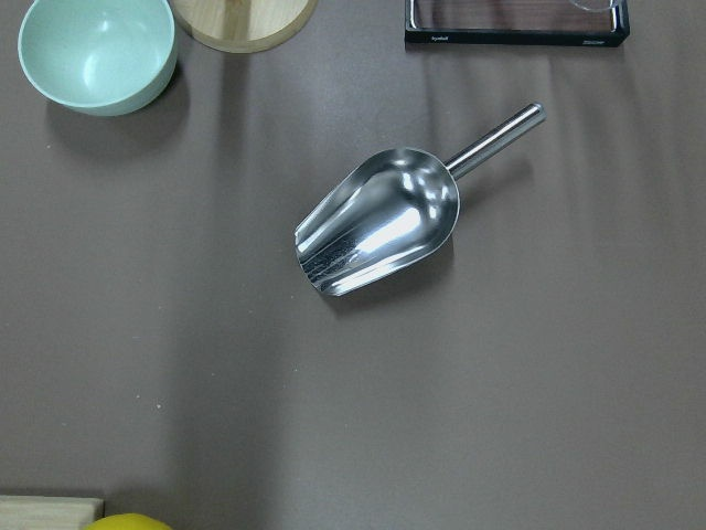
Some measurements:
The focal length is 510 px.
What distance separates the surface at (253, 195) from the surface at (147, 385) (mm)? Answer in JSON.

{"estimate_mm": 187}

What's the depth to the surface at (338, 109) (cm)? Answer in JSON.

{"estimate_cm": 48}

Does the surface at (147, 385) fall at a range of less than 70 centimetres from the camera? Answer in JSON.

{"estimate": true}

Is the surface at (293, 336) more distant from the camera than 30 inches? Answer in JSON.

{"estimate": false}

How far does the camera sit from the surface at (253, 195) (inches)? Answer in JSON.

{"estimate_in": 18}

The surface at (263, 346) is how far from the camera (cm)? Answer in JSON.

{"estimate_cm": 44}

